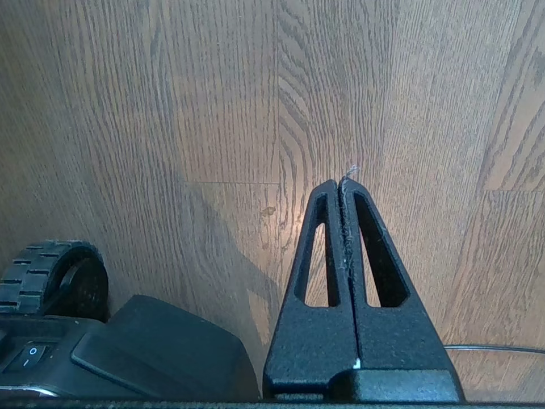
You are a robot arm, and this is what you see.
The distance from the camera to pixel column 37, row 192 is 20.0 inches.
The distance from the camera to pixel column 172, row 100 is 17.0 inches.
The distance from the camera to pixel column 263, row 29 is 15.2 inches.
